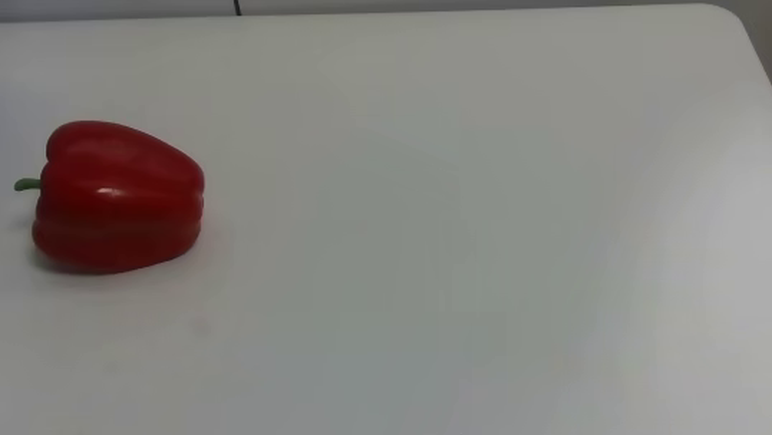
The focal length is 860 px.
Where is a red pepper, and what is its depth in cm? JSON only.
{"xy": [116, 198], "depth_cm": 45.1}
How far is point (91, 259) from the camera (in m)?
0.475
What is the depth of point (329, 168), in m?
0.559
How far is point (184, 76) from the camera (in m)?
0.623
